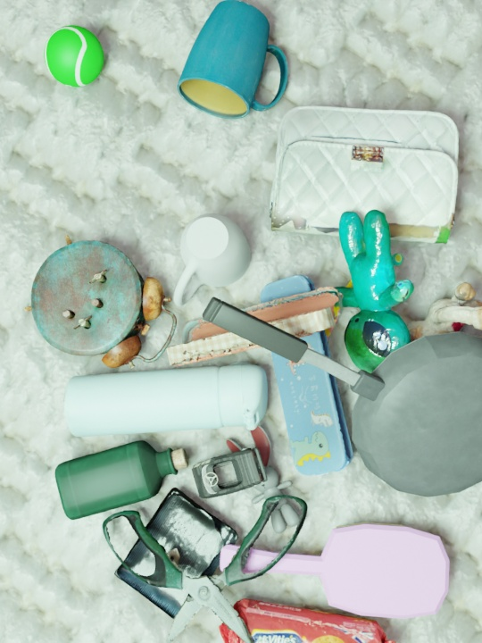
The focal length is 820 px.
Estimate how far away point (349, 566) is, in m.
0.816
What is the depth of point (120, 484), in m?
0.826
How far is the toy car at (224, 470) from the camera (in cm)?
84.4
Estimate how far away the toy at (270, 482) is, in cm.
85.9
